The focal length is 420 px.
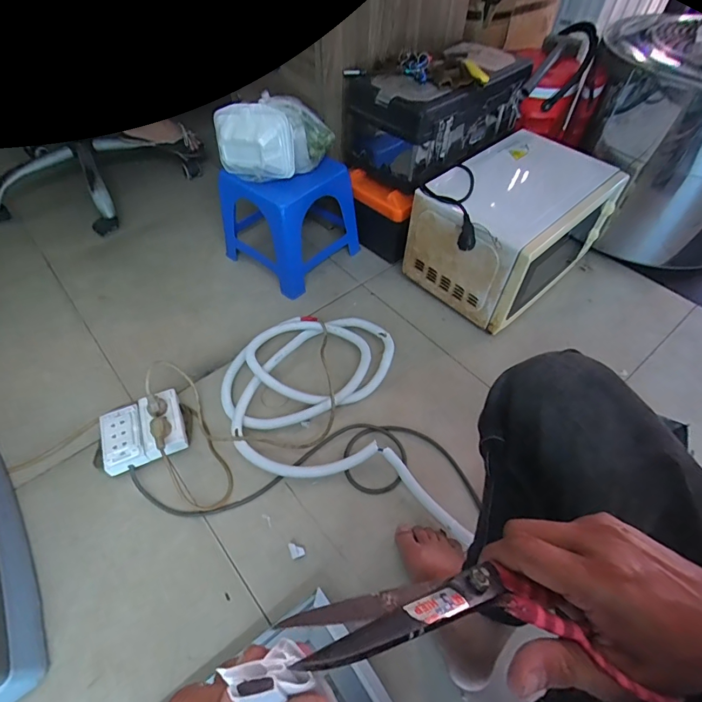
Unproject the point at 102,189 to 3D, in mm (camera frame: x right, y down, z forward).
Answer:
(-726, -472, 1236)

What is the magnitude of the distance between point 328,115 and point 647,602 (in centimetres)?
110.4

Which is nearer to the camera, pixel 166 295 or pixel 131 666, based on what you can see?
pixel 131 666

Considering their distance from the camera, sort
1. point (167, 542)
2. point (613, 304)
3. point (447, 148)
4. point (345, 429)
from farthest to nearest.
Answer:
point (613, 304) → point (447, 148) → point (345, 429) → point (167, 542)

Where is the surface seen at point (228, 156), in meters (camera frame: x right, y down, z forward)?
(-0.270, -0.429, 0.929)

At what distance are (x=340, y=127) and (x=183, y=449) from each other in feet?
2.794

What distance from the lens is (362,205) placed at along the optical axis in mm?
1115

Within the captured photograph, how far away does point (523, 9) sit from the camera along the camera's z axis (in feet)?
4.386

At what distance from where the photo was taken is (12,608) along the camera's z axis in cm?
59.5

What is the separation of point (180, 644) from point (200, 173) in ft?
4.567

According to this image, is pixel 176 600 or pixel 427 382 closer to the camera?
pixel 176 600

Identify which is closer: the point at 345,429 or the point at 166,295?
the point at 345,429

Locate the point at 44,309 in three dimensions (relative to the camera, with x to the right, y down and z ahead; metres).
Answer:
(-0.774, -0.104, 1.064)

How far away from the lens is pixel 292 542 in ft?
2.306

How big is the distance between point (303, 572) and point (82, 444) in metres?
0.514

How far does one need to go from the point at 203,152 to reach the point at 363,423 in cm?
114.4

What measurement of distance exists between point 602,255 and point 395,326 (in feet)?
2.203

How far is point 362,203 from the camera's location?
43.79 inches

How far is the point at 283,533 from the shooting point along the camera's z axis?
716mm

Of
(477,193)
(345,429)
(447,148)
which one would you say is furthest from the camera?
(477,193)

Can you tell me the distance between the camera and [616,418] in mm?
390

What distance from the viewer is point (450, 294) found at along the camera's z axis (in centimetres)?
101.5

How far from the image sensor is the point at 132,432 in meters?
0.786
